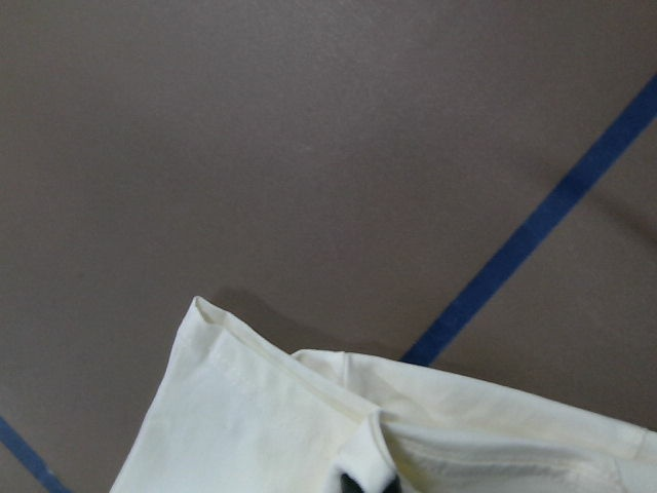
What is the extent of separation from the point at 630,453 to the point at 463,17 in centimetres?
17.2

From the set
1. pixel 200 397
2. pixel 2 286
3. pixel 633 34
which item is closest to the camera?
pixel 633 34

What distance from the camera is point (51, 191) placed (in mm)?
226

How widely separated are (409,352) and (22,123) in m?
0.211

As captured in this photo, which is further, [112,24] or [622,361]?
[112,24]

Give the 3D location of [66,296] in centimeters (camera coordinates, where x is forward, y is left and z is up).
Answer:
(22.6, 12.6, -2.4)

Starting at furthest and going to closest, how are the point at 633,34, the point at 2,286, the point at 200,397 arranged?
the point at 2,286 > the point at 200,397 > the point at 633,34

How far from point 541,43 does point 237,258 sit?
147 mm

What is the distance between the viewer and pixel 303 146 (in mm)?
199

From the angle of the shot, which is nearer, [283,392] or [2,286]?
[283,392]

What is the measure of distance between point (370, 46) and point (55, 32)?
0.150m

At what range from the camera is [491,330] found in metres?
0.184

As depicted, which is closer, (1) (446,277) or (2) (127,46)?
(1) (446,277)

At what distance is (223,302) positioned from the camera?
0.208 meters

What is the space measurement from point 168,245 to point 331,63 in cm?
10.6

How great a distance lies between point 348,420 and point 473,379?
0.050 meters

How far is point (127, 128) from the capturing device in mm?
217

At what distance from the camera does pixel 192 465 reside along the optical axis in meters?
0.205

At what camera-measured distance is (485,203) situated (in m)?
0.183

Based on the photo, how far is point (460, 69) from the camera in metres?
0.184

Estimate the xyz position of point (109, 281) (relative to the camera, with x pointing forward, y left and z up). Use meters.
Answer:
(0.221, 0.103, -0.017)

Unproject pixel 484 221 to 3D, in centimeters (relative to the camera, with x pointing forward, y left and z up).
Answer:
(18.3, -6.0, 0.9)

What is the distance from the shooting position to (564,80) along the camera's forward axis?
17.6 centimetres
